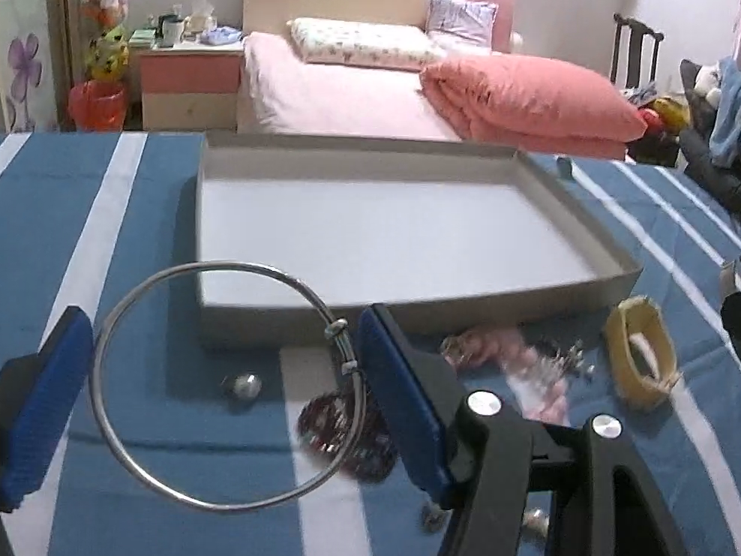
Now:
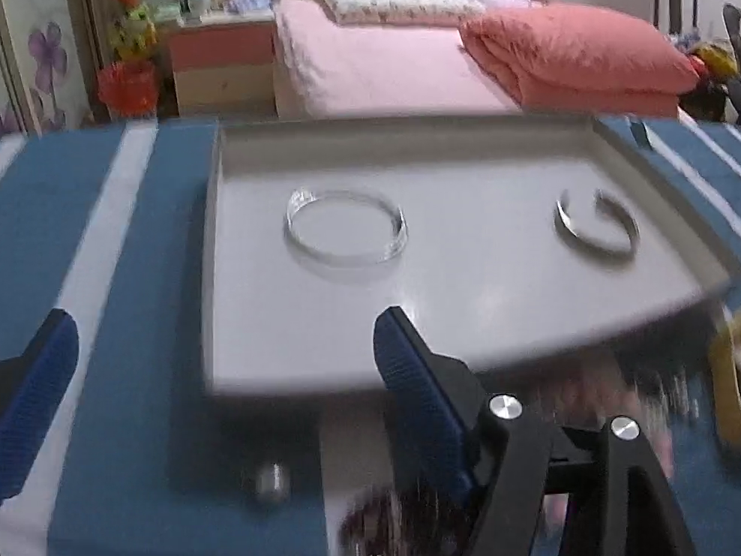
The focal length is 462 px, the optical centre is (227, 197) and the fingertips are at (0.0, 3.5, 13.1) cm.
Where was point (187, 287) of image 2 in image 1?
[177, 256]
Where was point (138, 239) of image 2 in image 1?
[135, 220]
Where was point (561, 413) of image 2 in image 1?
[466, 358]
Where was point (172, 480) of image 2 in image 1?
[168, 388]
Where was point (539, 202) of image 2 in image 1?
[463, 213]
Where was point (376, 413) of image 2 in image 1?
[324, 346]
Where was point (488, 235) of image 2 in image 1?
[420, 235]
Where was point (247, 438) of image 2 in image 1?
[226, 359]
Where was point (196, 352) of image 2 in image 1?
[189, 292]
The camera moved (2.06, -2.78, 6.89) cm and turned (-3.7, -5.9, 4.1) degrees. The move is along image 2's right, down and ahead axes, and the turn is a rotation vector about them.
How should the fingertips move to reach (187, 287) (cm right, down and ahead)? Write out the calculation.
Same point in image 1: (177, 256)
Lens distortion: small
With the camera's turn undone = (177, 256) rotated by (3.7, 5.9, -4.1) degrees = (228, 227)
Parallax in y = 227 - 287 = -60 px
Pixels from centre = 227 - 197 = 30 px
Depth = (focal length × move down - pixels from centre × move ahead) / parallax = (462 × (-2.78) - 30 × 6.89) / (-60) = (-1284.36 - 206.7) / (-60) = -1491.06 / (-60) = 24.9 cm
Right of the camera = (x - centre x) × depth / focal length = (187 - 227) × 24.9 / 462 = -2.2 cm
Down from the camera = (y - centre y) × depth / focal length = (287 - 197) × 24.9 / 462 = 4.9 cm
From the fingertips = (right, down, depth) - fingertips = (-2.2, 4.9, 24.9) - (0.0, 3.5, 13.1) = (-2.2, 1.4, 11.8) cm
Between the fingers? no
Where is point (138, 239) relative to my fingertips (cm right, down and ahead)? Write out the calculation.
Same point in image 1: (135, 220)
Lens distortion: small
With the camera's turn undone = (135, 220) rotated by (3.7, 5.9, -4.1) degrees = (184, 195)
Parallax in x = 184 - 138 = 46 px
Pixels from centre = 184 - 227 = -43 px
Depth = (focal length × move right - pixels from centre × move ahead) / parallax = (462 × 2.06 - (-43) × 6.89) / 46 = (951.72 - (-296.27)) / 46 = 1247.99 / 46 = 27.1 cm
Right of the camera = (x - centre x) × depth / focal length = (138 - 227) × 27.1 / 462 = -5.2 cm
Down from the camera = (y - centre y) × depth / focal length = (239 - 197) × 27.1 / 462 = 2.5 cm
From the fingertips = (right, down, depth) - fingertips = (-5.2, 2.5, 27.1) - (0.0, 3.5, 13.1) = (-5.2, -1.0, 14.0) cm
Between the fingers? no
